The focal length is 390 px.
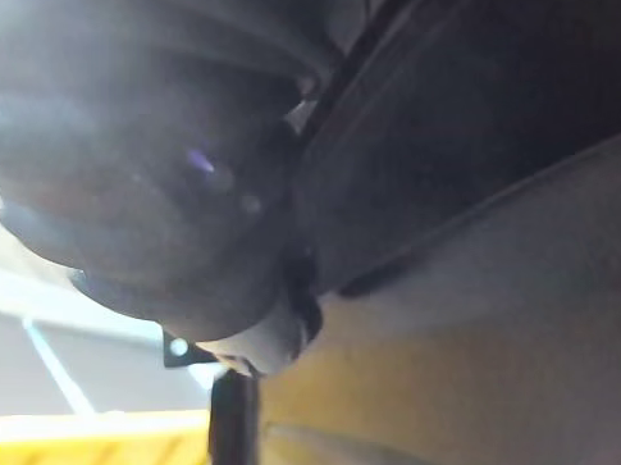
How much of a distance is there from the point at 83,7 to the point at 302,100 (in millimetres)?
40

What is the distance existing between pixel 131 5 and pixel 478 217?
0.227 ft

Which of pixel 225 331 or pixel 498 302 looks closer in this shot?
pixel 498 302

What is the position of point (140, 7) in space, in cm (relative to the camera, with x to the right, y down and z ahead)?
(-2.8, -3.6, 6.8)

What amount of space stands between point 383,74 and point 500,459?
74mm

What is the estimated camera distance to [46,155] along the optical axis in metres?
0.072

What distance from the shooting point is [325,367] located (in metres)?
0.100

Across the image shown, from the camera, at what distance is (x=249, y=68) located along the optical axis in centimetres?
7.5

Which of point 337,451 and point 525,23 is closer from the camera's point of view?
point 525,23

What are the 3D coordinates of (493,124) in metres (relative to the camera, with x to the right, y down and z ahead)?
(0.032, -0.019, 0.069)

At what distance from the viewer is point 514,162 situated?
6.7cm

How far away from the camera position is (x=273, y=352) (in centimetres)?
10.1

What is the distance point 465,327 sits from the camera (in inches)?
2.75

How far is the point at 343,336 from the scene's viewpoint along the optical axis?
0.095 meters

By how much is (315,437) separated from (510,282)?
0.065 m

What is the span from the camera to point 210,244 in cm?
8.3

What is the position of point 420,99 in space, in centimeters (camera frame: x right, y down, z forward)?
(2.1, -2.5, 7.7)

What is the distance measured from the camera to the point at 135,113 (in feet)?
0.235

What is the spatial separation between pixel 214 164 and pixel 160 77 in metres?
0.017

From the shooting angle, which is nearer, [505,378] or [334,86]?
[505,378]
